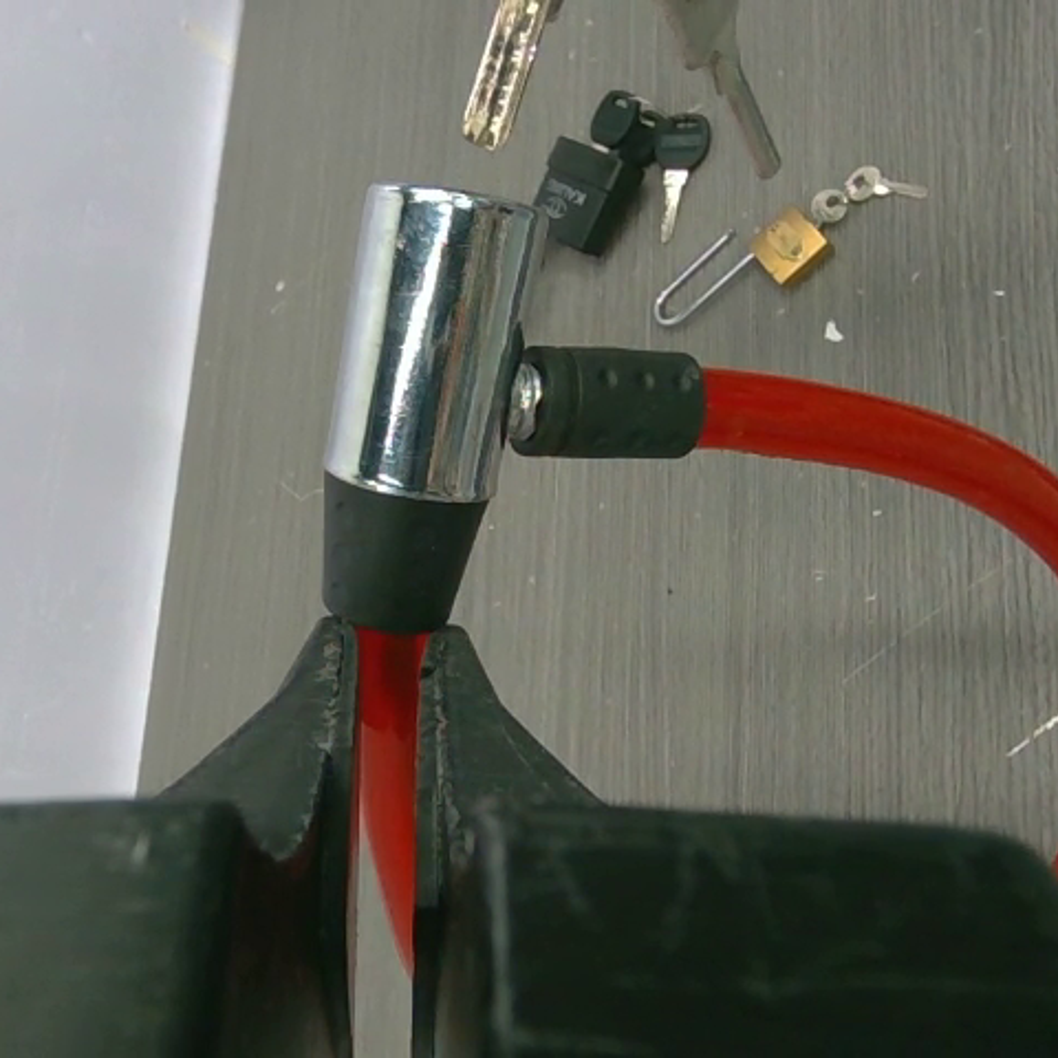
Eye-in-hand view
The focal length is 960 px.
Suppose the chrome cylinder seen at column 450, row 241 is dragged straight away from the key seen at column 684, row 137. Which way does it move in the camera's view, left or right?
left
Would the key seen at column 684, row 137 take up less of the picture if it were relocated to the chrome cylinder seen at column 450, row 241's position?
no
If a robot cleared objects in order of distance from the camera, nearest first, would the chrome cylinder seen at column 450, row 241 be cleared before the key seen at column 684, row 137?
yes
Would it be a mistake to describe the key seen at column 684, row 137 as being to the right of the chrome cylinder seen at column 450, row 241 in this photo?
no
